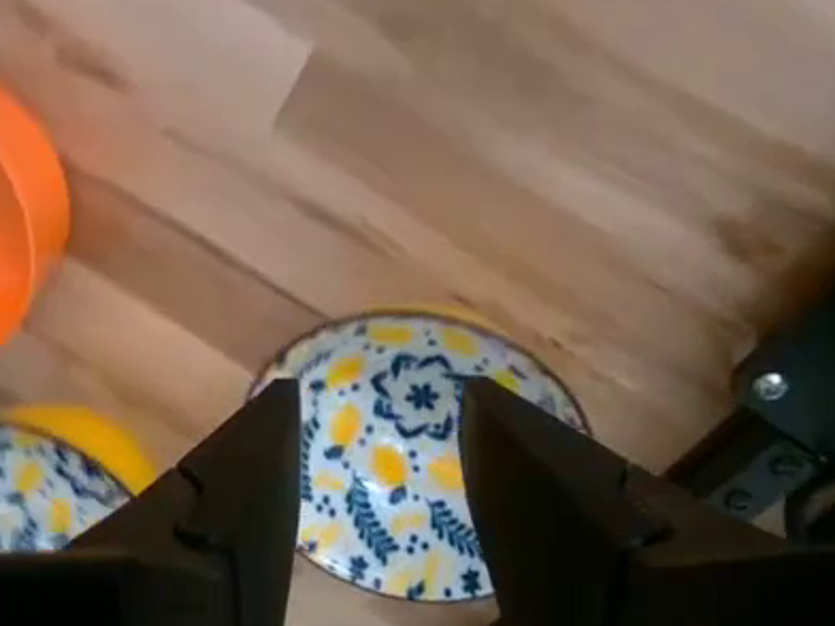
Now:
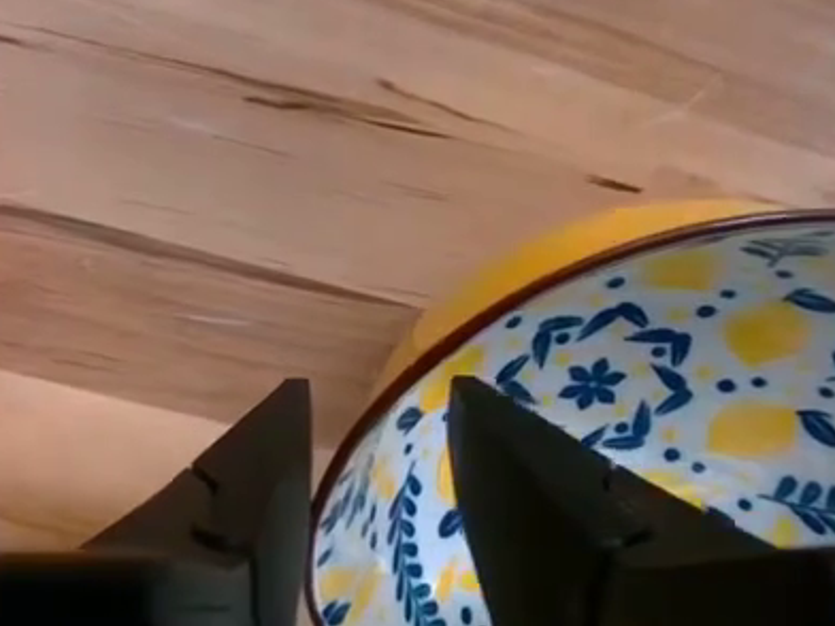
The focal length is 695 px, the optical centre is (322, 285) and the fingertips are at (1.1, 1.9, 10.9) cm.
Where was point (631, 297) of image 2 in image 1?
[440, 351]
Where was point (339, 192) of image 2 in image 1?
[323, 260]
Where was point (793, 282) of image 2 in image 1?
[514, 365]
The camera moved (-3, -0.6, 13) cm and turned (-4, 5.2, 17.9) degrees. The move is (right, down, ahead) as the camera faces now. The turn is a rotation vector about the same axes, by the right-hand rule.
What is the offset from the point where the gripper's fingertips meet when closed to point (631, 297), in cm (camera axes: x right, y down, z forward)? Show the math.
Match in image 1: (440, 351)
Lens distortion: small
Without the rotation = (440, 351) rotated by (4, -5.2, -17.9) degrees = (384, 273)
Shift in x = 384 - 631 = -247 px
Pixels from centre = 384 - 322 = 62 px
Depth = (focal length · move right - pixels from centre · move ahead) / shift = (695 · (-3) - 62 · 13) / (-247) = (-2085 - 806) / (-247) = -2891 / (-247) = 11.7 cm
Right of the camera = (x - centre x) · depth / focal length = (631 - 322) · 11.7 / 695 = 5.2 cm
Down from the camera = (y - centre y) · depth / focal length = (297 - 285) · 11.7 / 695 = 0.2 cm
From the fingertips = (right, down, depth) - fingertips = (5.2, 0.2, 11.7) - (1.1, 1.9, 10.9) = (4.1, -1.7, 0.8) cm
If I closed now, would that point be between the fingertips? maybe
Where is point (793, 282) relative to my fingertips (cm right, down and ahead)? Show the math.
Match in image 1: (514, 365)
Lens distortion: small
Without the rotation = (514, 365) rotated by (4, -5.2, -17.9) degrees = (455, 264)
Shift in x = 455 - 793 = -338 px
Pixels from centre = 455 - 322 = 133 px
Depth = (focal length · move right - pixels from centre · move ahead) / shift = (695 · (-3) - 133 · 13) / (-338) = (-2085 - 1729) / (-338) = -3814 / (-338) = 11.3 cm
Right of the camera = (x - centre x) · depth / focal length = (793 - 322) · 11.3 / 695 = 7.7 cm
Down from the camera = (y - centre y) · depth / focal length = (282 - 285) · 11.3 / 695 = 0.0 cm
From the fingertips = (right, down, depth) - fingertips = (7.7, 0.0, 11.3) - (1.1, 1.9, 10.9) = (6.6, -1.9, 0.4) cm
If I closed now, would that point be between the fingertips? no
